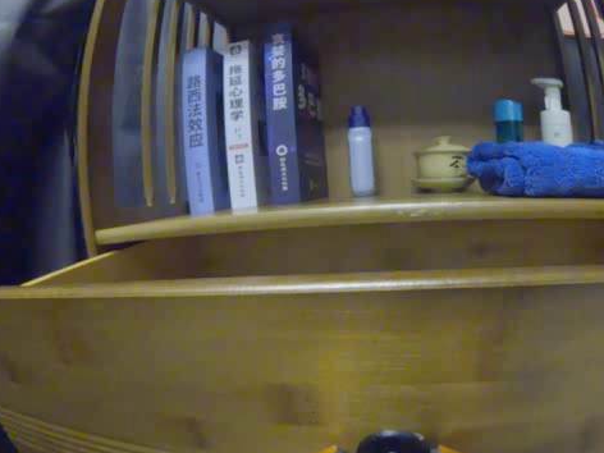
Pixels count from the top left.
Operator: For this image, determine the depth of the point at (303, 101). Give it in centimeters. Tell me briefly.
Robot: The point at (303, 101) sits 53.6 cm from the camera.
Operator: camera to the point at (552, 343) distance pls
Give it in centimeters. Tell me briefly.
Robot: The point at (552, 343) has a depth from the camera of 12.0 cm.
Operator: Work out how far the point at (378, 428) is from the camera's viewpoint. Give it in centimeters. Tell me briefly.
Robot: The camera sees the point at (378, 428) at a depth of 13.8 cm.
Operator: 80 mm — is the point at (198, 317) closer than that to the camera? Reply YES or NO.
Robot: NO.
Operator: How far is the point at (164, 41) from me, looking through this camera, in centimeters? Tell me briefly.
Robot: The z-distance from the camera to the point at (164, 41) is 49.3 cm.
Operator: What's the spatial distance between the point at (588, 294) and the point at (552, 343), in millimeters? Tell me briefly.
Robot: Measured point to point, the point at (588, 294) and the point at (552, 343) are 24 mm apart.
